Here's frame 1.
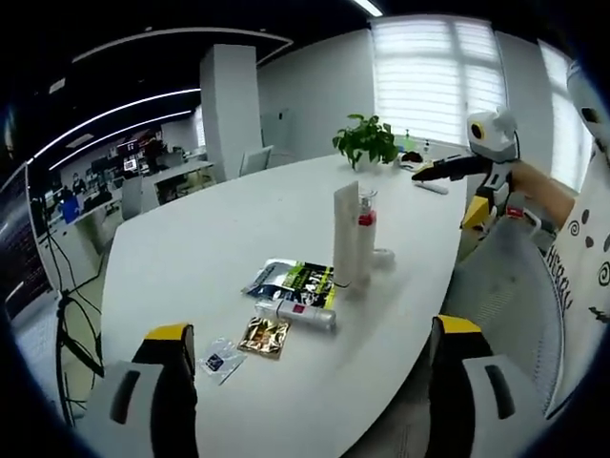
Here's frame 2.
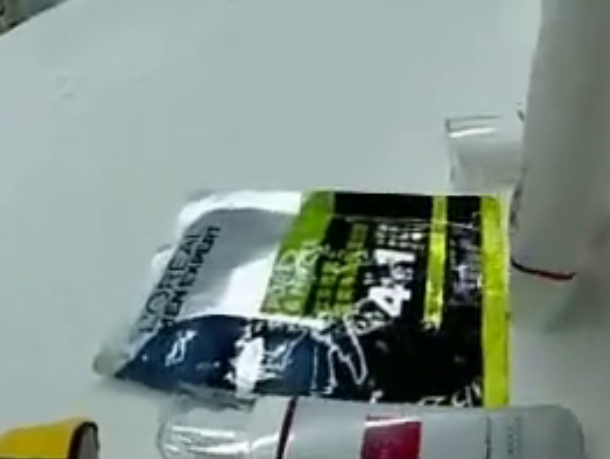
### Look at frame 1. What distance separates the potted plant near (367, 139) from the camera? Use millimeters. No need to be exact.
958 millimeters

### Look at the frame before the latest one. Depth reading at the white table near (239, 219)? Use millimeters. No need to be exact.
616 millimeters

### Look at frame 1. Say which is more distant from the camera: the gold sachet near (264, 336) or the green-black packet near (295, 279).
the green-black packet

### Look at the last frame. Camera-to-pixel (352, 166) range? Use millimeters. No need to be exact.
262 millimeters

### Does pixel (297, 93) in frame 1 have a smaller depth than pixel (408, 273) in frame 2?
no

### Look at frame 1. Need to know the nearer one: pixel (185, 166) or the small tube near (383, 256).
the small tube near (383, 256)

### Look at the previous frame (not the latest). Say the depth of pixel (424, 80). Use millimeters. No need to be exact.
1613 millimeters

